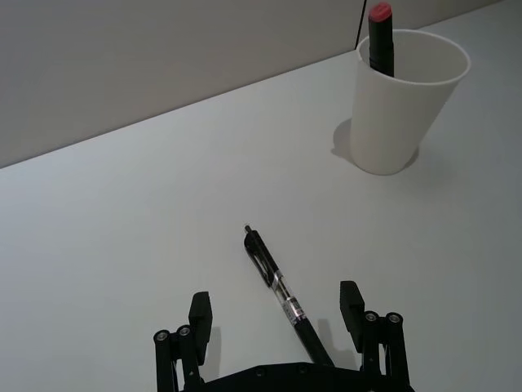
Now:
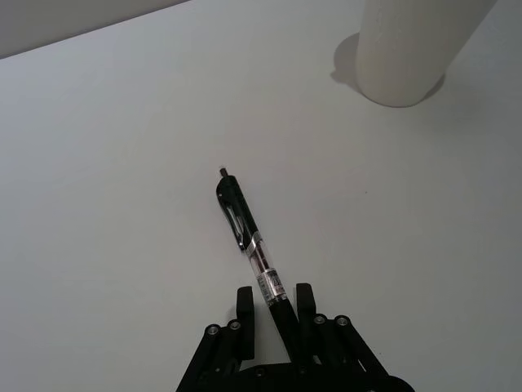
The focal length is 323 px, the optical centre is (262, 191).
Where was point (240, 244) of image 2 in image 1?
[267, 282]
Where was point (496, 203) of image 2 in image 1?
[465, 247]
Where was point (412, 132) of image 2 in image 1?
[396, 194]
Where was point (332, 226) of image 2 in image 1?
[338, 268]
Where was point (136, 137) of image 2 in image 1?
[185, 203]
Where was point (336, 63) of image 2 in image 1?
[335, 142]
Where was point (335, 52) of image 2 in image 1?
[334, 133]
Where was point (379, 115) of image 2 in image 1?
[370, 181]
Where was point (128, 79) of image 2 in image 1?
[176, 159]
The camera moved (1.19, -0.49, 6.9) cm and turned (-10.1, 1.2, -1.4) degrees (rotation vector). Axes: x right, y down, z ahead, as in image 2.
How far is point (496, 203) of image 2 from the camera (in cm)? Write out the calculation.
Match in image 1: (465, 247)
Lens distortion: small
Without the rotation = (465, 247) rotated by (10.1, -1.2, 1.4) degrees = (452, 194)
Shift in x = 452 - 496 = -44 px
Pixels from centre = 452 - 262 = 190 px
Depth = (focal length · move right - pixels from centre · move ahead) / shift = (323 · 1.19 - 190 · 6.9) / (-44) = (384.37 - 1311) / (-44) = -926.63 / (-44) = 21.1 cm
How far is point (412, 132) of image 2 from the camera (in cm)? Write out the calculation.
Match in image 1: (396, 194)
Lens distortion: small
Without the rotation = (396, 194) rotated by (10.1, -1.2, 1.4) degrees = (390, 140)
Shift in x = 390 - 412 = -22 px
Pixels from centre = 390 - 262 = 128 px
Depth = (focal length · move right - pixels from centre · move ahead) / shift = (323 · 1.19 - 128 · 6.9) / (-22) = (384.37 - 883.2) / (-22) = -498.83 / (-22) = 22.7 cm
